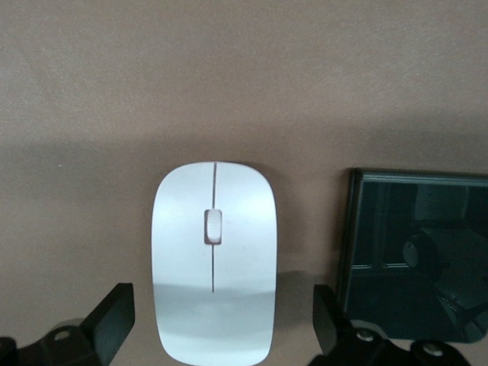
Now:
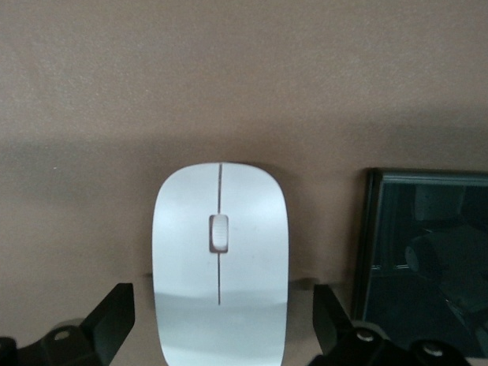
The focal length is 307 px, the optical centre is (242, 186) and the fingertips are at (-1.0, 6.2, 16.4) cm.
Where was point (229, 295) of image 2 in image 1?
[221, 284]
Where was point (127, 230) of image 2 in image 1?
[127, 224]
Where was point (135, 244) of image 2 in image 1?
[135, 237]
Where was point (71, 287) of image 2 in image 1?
[73, 278]
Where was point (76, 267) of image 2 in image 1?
[78, 259]
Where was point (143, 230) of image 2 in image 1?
[143, 224]
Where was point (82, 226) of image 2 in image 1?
[85, 220]
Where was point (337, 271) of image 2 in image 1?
[322, 264]
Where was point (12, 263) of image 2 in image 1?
[17, 255]
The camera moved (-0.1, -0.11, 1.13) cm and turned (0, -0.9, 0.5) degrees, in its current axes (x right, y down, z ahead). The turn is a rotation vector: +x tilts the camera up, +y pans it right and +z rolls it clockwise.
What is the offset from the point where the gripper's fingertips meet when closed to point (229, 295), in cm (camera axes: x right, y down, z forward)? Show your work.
In image 1: (221, 284)
Lens distortion: small
Corrected for the turn = (221, 284) rotated by (0, 0.9, -0.5) degrees = (227, 284)
Disparity in y = 284 - 295 = -11 px
Pixels from centre = 284 - 186 = 98 px
Depth = (focal length * move down - pixels from centre * move ahead) / disparity = (307 * (-0.11) - 98 * 1.13) / (-11) = (-33.77 - 110.74) / (-11) = -144.51 / (-11) = 13.1 cm
Right of the camera = (x - centre x) * depth / focal length = (229 - 242) * 13.1 / 307 = -0.6 cm
Down from the camera = (y - centre y) * depth / focal length = (295 - 186) * 13.1 / 307 = 4.7 cm
From the fingertips = (right, down, depth) - fingertips = (-0.6, 4.7, 13.1) - (-1.0, 6.2, 16.4) = (0.4, -1.5, -3.3) cm
Between the fingers? maybe
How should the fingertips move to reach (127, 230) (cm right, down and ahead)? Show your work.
In image 1: (127, 224)
Lens distortion: small
Corrected for the turn = (127, 224) rotated by (0, 0.9, -0.5) degrees = (133, 225)
Disparity in x = 133 - 127 = 6 px, too small to triangulate
Depth by eye ~ 14.7 cm
Right of the camera = (x - centre x) * depth / focal length = (127 - 242) * 14.7 / 307 = -5.5 cm
Down from the camera = (y - centre y) * depth / focal length = (230 - 186) * 14.7 / 307 = 2.1 cm
From the fingertips = (right, down, depth) - fingertips = (-5.5, 2.1, 14.7) - (-1.0, 6.2, 16.4) = (-4.5, -4.1, -1.7) cm
Between the fingers? no
